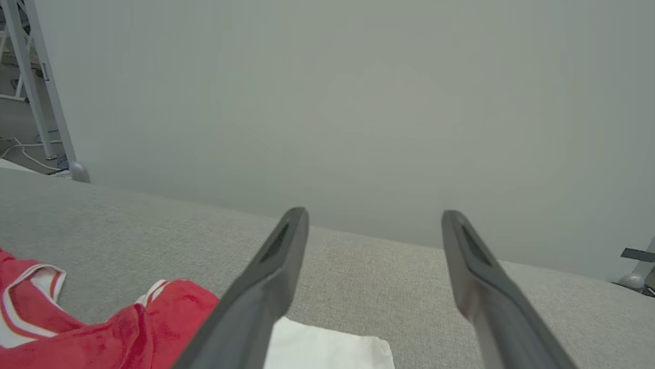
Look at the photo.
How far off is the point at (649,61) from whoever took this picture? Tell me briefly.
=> The distance from the camera to the point at (649,61) is 415 mm.
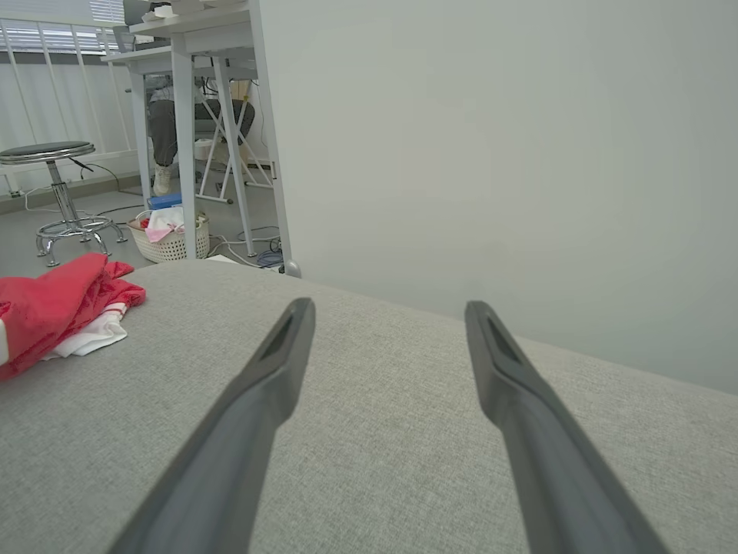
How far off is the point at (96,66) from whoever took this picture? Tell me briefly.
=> The distance from the camera to the point at (96,66) is 2601 mm.
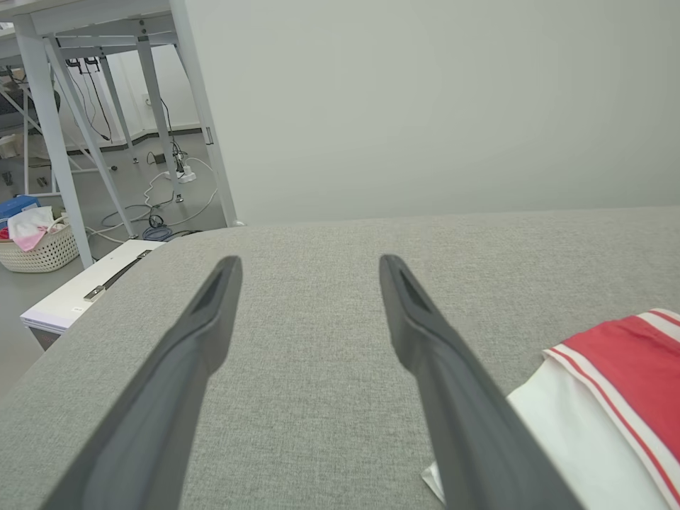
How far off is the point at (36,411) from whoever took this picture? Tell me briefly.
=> The distance from the camera to the point at (36,411) is 247 mm.
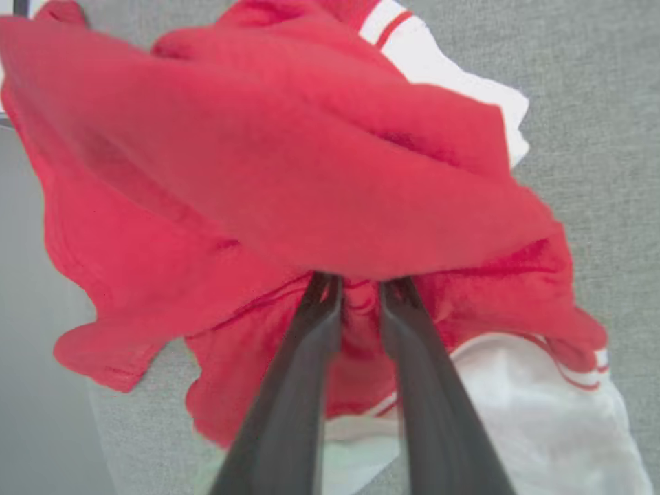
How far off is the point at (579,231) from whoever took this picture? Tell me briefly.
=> The distance from the camera to the point at (579,231) is 130 mm.
